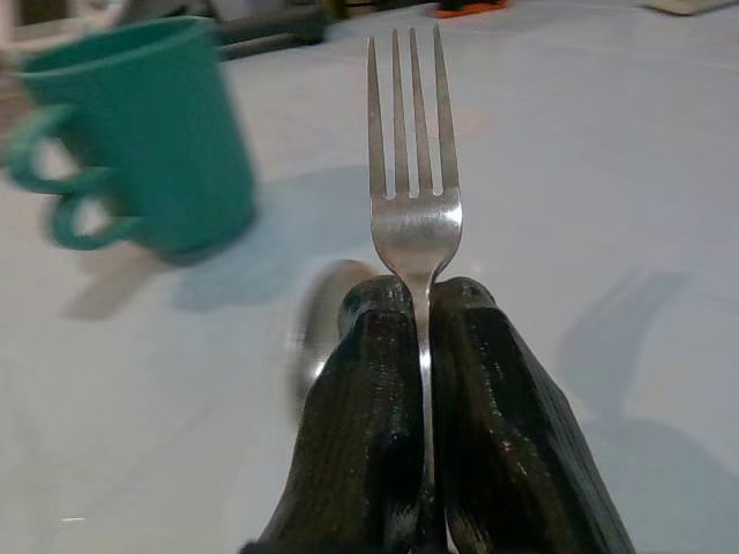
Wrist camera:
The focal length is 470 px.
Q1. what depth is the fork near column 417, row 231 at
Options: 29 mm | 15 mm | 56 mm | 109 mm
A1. 109 mm

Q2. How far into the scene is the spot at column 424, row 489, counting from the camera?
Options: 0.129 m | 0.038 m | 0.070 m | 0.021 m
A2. 0.070 m

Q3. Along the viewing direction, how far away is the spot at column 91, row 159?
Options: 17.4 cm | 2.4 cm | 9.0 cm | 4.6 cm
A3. 17.4 cm

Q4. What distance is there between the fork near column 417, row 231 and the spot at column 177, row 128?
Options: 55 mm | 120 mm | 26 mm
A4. 120 mm

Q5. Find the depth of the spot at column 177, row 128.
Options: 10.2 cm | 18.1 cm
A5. 18.1 cm

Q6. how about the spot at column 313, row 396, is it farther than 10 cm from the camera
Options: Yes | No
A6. No

